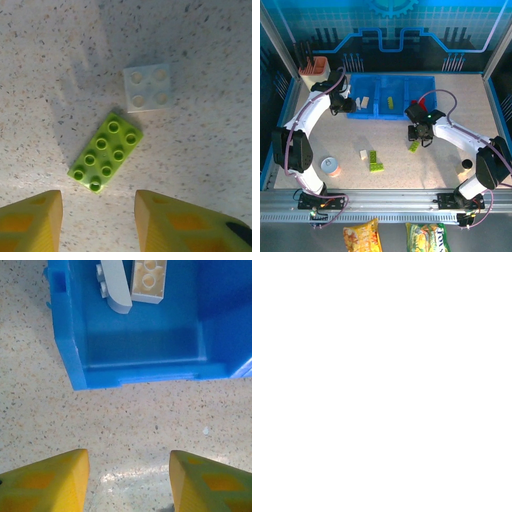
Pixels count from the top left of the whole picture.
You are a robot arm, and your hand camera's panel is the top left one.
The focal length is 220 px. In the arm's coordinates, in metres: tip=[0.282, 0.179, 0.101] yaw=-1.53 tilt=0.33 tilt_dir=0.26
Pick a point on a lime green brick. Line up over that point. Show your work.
Lime green brick: at (105, 152)
Going straight down, the gripper lands at: (105, 151)
Error right in the picture: about 0.001 m
Error up in the picture: about -0.002 m
Picture right, in the arm's axes = (cos(yaw), sin(yaw)) = (cos(-1.53), sin(-1.53)) = (0.041, -0.999)
Picture up, in the arm's axes = (-sin(yaw), cos(yaw)) = (0.999, 0.041)
Move = error right * picture right + error up * picture up = 0.001 * (0.041, -0.999) + (-0.002) * (0.999, 0.041) = (-0.002, -0.001) m
Goal = tip + move = (0.282, 0.179) + (-0.002, -0.001) = (0.280, 0.178) m
Distance to move = sqrt((-0.002)^2 + (-0.001)^2) = 0.002 m
Already lined up (within 0.02 m)? 0.002 < 0.02, so yes
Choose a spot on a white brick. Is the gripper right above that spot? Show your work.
White brick: at (148, 86)
Going straight down, the gripper lands at: (105, 151)
Error right in the picture: about 0.031 m
Error up in the picture: about 0.049 m
Picture right, in the arm's axes = (cos(yaw), sin(yaw)) = (cos(-1.53), sin(-1.53)) = (0.041, -0.999)
Picture up, in the arm's axes = (-sin(yaw), cos(yaw)) = (0.999, 0.041)
Move = error right * picture right + error up * picture up = 0.031 * (0.041, -0.999) + 0.049 * (0.999, 0.041) = (0.050, -0.029) m
Goal = tip + move = (0.282, 0.179) + (0.050, -0.029) = (0.332, 0.150) m
Distance to move = sqrt(0.050^2 + (-0.029)^2) = 0.058 m
Lined up (within 0.02 m)? 0.058 >= 0.02, so no
